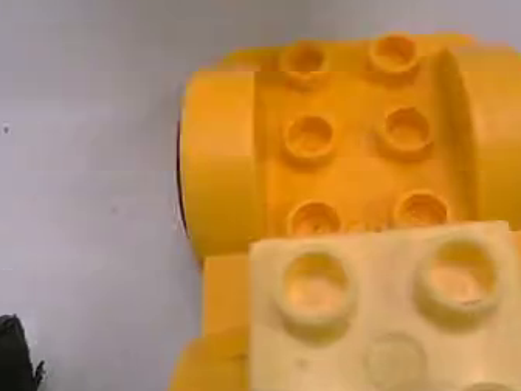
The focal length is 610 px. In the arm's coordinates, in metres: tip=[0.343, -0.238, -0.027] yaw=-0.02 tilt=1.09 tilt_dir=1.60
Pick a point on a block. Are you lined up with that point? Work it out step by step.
Block: pixel (397, 370)
Spot straight below the gripper: (326, 346)
Offset right in the picture ≈ 0.010 m
Offset up in the picture ≈ -0.011 m
Picture right, in the arm's axes = (cos(yaw), sin(yaw)) = (cos(-0.02), sin(-0.02)) = (1.000, -0.020)
Picture up, in the arm's axes = (-sin(yaw), cos(yaw)) = (0.020, 1.000)
Move = offset right · picture right + offset up · picture up = 0.010 · (1.000, -0.020) + (-0.011) · (0.020, 1.000) = (0.010, -0.011) m
Target = tip + move = (0.343, -0.238) + (0.010, -0.011) = (0.353, -0.249) m
Length of the move = √(0.010² + (-0.011)²) = 0.015 m
Lined up (within 0.02 m)? 0.015 < 0.02, so yes
